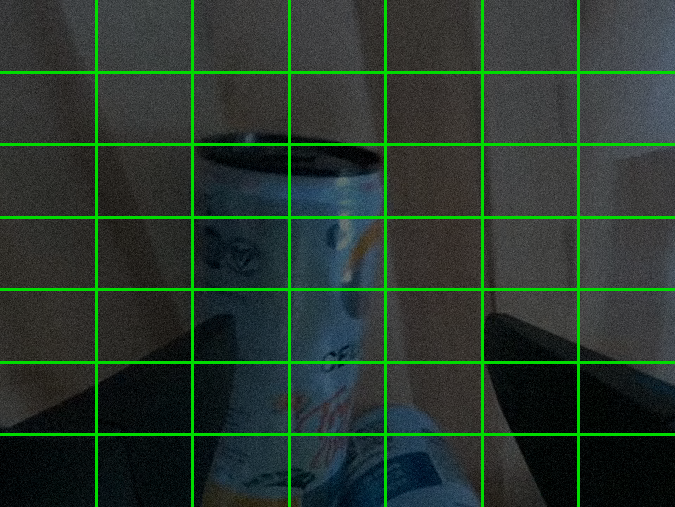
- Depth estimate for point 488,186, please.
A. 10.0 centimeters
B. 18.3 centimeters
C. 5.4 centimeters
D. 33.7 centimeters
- B
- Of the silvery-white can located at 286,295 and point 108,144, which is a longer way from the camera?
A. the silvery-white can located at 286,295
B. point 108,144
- B
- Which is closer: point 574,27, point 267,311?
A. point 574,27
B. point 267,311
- B
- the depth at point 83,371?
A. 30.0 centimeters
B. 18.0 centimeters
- B
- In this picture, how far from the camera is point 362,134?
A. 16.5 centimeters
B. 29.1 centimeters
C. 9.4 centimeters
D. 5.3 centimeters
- A
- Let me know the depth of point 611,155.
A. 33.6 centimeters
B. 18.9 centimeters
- B
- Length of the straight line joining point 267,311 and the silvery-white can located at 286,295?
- 0.7 centimeters
